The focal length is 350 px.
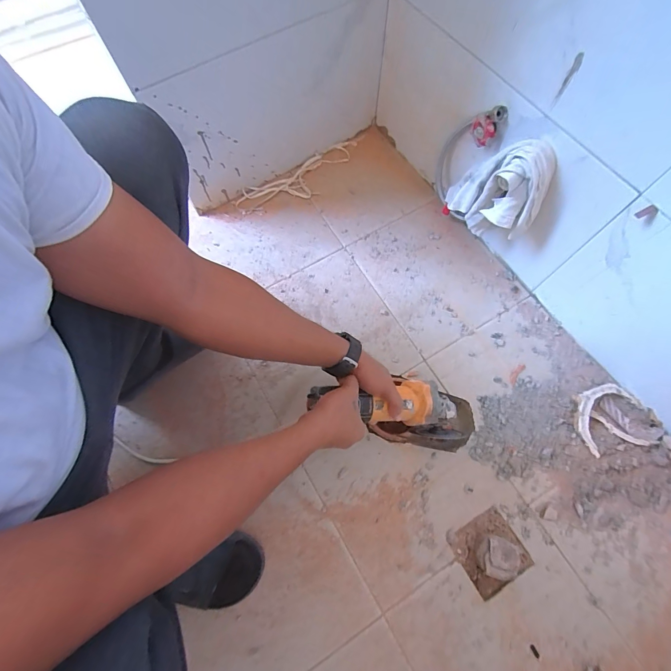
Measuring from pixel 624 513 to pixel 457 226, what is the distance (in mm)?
624

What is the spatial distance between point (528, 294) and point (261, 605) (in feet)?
2.465

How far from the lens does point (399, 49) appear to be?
2.369 ft

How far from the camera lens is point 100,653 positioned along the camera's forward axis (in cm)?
24.0

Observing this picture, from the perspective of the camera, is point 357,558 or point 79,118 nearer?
point 79,118

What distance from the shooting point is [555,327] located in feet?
2.321

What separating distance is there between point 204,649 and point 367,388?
0.466 m

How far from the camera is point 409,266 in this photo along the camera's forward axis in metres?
0.763

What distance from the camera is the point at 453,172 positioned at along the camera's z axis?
727 millimetres

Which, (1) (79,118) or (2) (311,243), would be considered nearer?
(1) (79,118)

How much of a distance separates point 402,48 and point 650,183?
1.776 ft

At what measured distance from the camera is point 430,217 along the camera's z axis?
0.805m

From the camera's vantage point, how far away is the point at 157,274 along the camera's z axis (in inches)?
13.23

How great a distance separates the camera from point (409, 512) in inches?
23.48

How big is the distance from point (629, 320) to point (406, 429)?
411mm

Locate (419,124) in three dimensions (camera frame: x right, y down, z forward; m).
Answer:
(0.195, -0.488, 0.812)

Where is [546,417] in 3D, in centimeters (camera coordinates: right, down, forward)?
(38.9, 15.0, 64.6)

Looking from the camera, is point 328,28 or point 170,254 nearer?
point 170,254

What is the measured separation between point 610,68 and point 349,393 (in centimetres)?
51.8

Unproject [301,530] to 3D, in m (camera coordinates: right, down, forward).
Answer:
(-0.057, 0.327, 0.589)

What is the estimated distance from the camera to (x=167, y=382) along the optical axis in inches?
27.22
